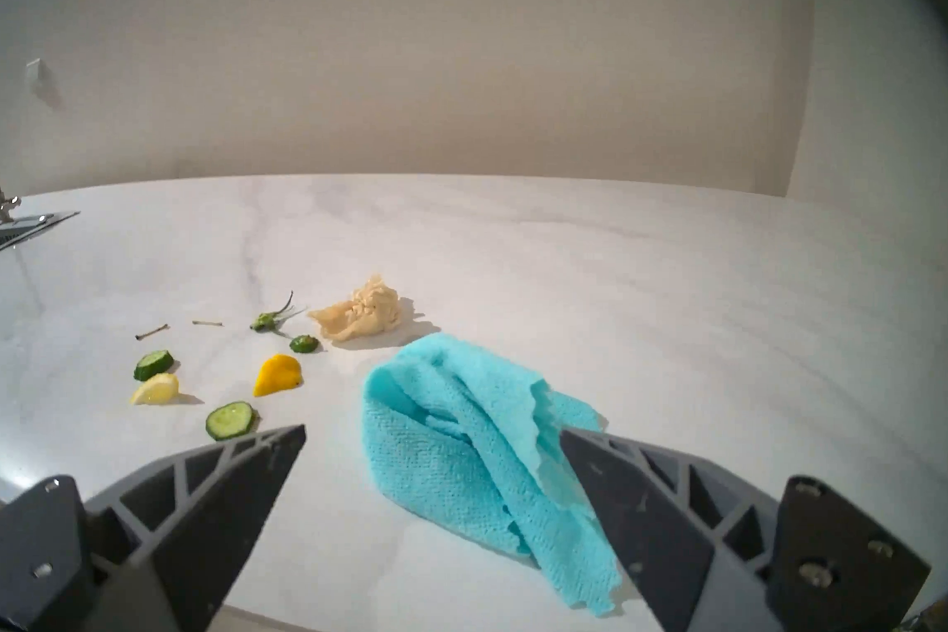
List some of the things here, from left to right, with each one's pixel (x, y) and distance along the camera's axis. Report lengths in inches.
1. cucumber slice: [152, 364]; 10.4 in
2. lemon wedge: [161, 388]; 9.5 in
3. cucumber slice: [234, 419]; 8.9 in
4. yellow pepper piece: [280, 372]; 10.2 in
5. crumpled beige paper: [373, 308]; 11.7 in
6. turquoise cloth: [463, 437]; 7.3 in

